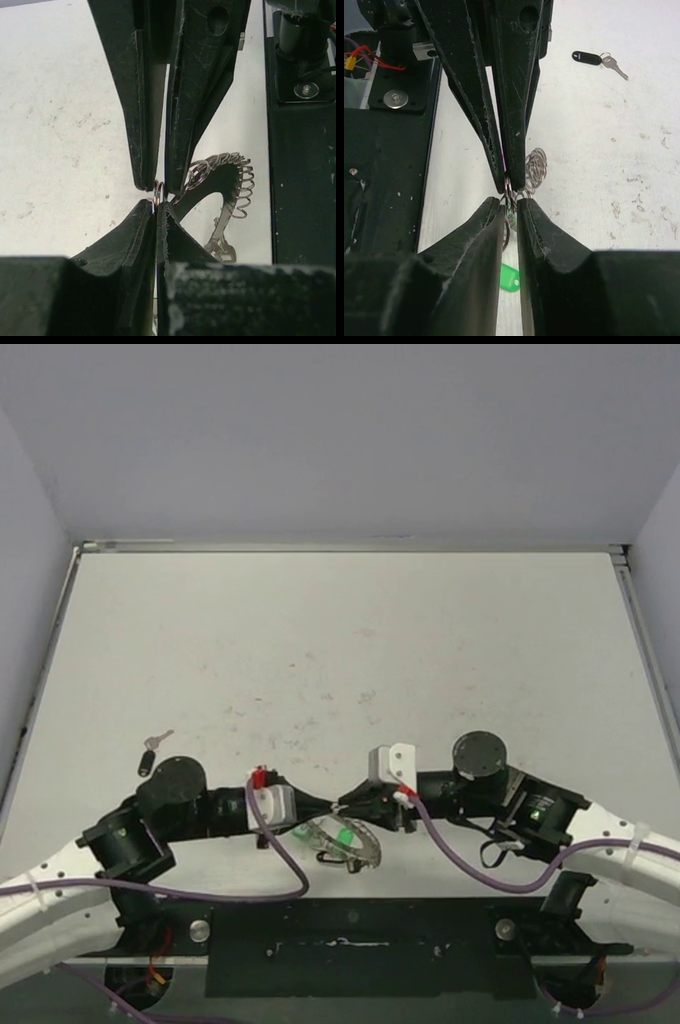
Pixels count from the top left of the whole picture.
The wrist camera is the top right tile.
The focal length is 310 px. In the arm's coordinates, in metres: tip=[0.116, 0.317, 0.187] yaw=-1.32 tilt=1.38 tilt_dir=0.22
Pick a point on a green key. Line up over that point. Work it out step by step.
Green key: pixel (508, 278)
Going straight down, the gripper lands at: (487, 273)
Offset right in the image ≈ 0.021 m
Offset up in the image ≈ -0.005 m
Image right, in the arm's axes = (cos(yaw), sin(yaw)) = (cos(-1.32), sin(-1.32)) = (0.248, -0.969)
Image up, in the arm's axes = (-sin(yaw), cos(yaw)) = (0.969, 0.248)
Move = offset right × image right + offset up × image up = 0.021 × (0.248, -0.969) + (-0.005) × (0.969, 0.248) = (0.000, -0.022) m
Target = tip + move = (0.116, 0.317) + (0.000, -0.022) = (0.116, 0.295) m
Length of the move = √(0.000² + (-0.022)²) = 0.022 m
Lined up already (within 0.02 m)? 0.022 ≥ 0.02, so no
